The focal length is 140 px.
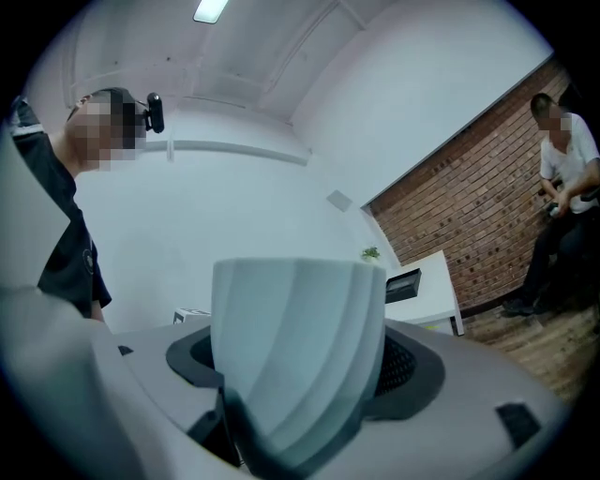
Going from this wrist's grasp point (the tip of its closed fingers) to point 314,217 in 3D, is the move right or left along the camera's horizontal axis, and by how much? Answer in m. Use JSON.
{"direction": "right", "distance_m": 0.112}

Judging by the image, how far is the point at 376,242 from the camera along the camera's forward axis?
113.3 centimetres

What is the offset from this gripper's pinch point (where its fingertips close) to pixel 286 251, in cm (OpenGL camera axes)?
(-7.4, -0.4, -69.1)

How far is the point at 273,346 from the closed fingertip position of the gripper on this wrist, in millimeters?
53

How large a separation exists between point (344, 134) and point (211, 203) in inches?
53.91

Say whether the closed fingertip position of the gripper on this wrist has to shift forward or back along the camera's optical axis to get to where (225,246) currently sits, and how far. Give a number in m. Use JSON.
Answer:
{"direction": "forward", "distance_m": 0.507}

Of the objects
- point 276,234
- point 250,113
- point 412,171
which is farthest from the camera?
point 250,113

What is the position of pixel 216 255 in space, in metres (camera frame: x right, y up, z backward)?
(-0.374, -0.061, -0.570)

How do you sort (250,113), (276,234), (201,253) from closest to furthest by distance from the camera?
(201,253) → (276,234) → (250,113)

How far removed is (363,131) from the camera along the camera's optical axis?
1049 millimetres

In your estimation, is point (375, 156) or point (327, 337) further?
point (375, 156)

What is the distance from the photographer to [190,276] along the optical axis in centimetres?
47.5

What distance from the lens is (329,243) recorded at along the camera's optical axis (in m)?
1.022

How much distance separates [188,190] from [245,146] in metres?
0.606

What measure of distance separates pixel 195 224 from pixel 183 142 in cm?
66.6

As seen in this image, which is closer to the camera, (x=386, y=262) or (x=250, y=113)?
(x=386, y=262)

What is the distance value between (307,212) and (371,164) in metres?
0.744

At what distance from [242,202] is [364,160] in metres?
1.108

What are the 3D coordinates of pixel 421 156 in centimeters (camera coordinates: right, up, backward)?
(91.2, 64.8, -77.7)

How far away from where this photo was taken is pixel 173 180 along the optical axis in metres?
0.575

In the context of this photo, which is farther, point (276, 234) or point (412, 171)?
point (412, 171)

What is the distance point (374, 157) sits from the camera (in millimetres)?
1050

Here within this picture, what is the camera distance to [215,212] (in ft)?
2.137

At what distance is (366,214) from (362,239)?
251 millimetres

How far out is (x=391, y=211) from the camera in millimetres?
1164

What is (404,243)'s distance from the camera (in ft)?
3.686

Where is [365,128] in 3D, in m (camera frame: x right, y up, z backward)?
(0.592, 1.037, -1.031)
